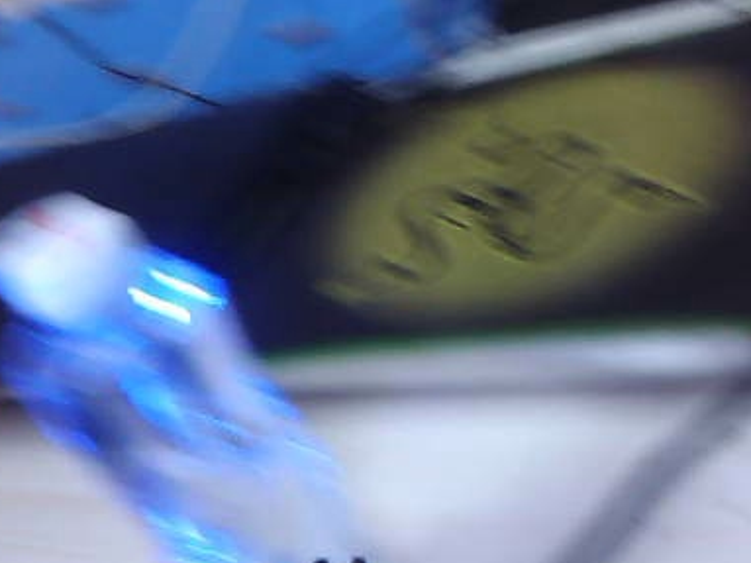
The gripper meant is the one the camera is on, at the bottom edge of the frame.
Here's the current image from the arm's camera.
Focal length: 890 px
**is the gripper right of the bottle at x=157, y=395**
yes

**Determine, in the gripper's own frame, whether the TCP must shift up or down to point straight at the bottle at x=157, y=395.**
down

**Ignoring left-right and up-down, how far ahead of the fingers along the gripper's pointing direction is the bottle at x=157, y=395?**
11.1 centimetres

